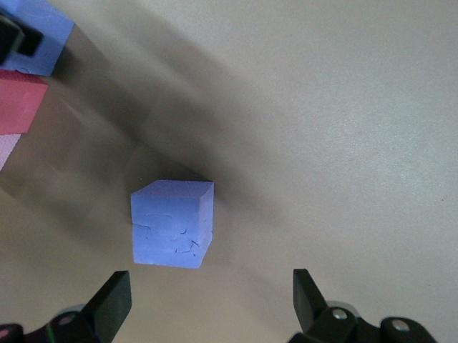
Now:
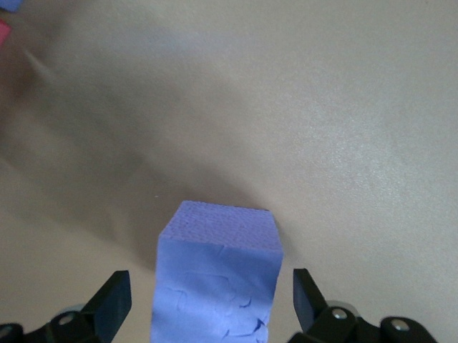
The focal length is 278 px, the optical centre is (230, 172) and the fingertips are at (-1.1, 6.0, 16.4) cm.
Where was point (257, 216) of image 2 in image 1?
[201, 184]
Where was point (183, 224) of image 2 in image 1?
[149, 189]
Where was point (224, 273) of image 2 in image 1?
[169, 213]
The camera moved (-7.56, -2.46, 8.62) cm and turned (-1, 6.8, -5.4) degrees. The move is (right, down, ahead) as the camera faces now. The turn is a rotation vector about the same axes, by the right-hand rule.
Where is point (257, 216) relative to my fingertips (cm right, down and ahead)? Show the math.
In image 1: (201, 184)
Lens distortion: small
With the camera's turn undone = (201, 184) rotated by (1, -6.8, 5.4) degrees = (166, 175)
Disparity in x = 166 - 257 = -91 px
Pixels from centre = 166 - 230 = -64 px
Depth = (focal length * move right - pixels from centre * move ahead) / disparity = (278 * (-7.56) - (-64) * 8.62) / (-91) = (-2101.68 - (-551.68)) / (-91) = -1550 / (-91) = 17.0 cm
Right of the camera = (x - centre x) * depth / focal length = (257 - 230) * 17.0 / 278 = 1.7 cm
Down from the camera = (y - centre y) * depth / focal length = (216 - 172) * 17.0 / 278 = 2.7 cm
Offset = (right, down, depth) - fingertips = (1.7, 2.7, 17.0) - (-1.1, 6.0, 16.4) = (2.8, -3.3, 0.6) cm
Between the fingers? no
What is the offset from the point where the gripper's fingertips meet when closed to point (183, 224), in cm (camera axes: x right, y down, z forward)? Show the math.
In image 1: (149, 189)
Lens distortion: small
With the camera's turn undone = (149, 189) rotated by (1, -6.8, 5.4) degrees = (111, 175)
Disparity in x = 111 - 183 = -72 px
Pixels from centre = 111 - 230 = -119 px
Depth = (focal length * move right - pixels from centre * move ahead) / disparity = (278 * (-7.56) - (-119) * 8.62) / (-72) = (-2101.68 - (-1025.78)) / (-72) = -1075.9 / (-72) = 14.9 cm
Right of the camera = (x - centre x) * depth / focal length = (183 - 230) * 14.9 / 278 = -2.5 cm
Down from the camera = (y - centre y) * depth / focal length = (224 - 172) * 14.9 / 278 = 2.8 cm
Offset = (right, down, depth) - fingertips = (-2.5, 2.8, 14.9) - (-1.1, 6.0, 16.4) = (-1.4, -3.2, -1.5) cm
Between the fingers? no
